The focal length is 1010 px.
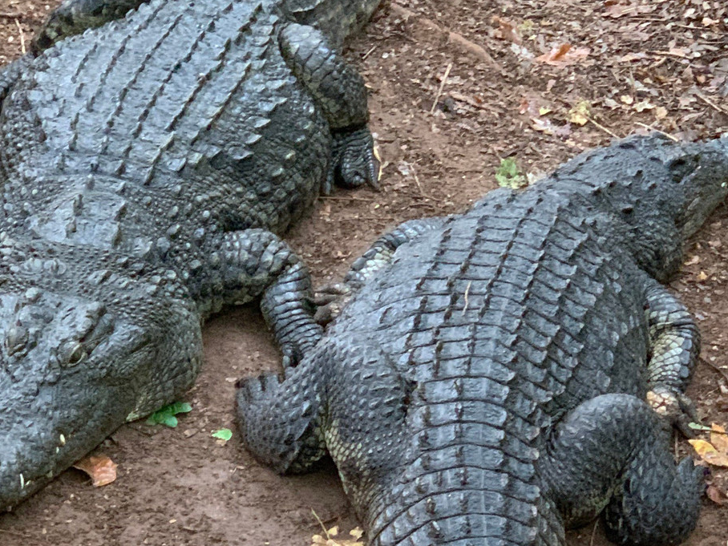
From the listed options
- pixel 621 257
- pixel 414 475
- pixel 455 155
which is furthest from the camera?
pixel 455 155

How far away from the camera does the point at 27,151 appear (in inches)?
195

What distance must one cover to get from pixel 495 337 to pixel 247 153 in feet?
6.06

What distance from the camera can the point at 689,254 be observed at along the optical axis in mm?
5605

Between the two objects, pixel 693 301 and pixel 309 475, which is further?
pixel 693 301

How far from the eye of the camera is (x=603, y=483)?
12.9 ft

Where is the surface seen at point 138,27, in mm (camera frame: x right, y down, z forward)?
(-1243, -1351, 5562)

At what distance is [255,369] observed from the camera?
4.84 m

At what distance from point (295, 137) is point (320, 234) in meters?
0.55

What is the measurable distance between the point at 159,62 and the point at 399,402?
2.48m

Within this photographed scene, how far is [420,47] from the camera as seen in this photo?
22.5 ft

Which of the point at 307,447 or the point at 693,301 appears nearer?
the point at 307,447

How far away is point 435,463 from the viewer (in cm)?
367

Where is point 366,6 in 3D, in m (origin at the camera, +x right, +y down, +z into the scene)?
(0.01, -1.80, 6.81)

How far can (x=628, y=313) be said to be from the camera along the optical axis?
4.58 metres

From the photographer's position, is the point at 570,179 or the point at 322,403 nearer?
the point at 322,403

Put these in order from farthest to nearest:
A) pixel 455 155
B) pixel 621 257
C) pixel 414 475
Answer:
pixel 455 155 → pixel 621 257 → pixel 414 475

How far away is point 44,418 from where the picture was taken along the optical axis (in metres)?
3.91

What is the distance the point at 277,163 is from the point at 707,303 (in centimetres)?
240

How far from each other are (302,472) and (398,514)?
76cm

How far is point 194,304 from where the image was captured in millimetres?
4754

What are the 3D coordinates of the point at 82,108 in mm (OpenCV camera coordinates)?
(-1396, -816, 5007)

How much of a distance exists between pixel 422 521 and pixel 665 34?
15.2 feet
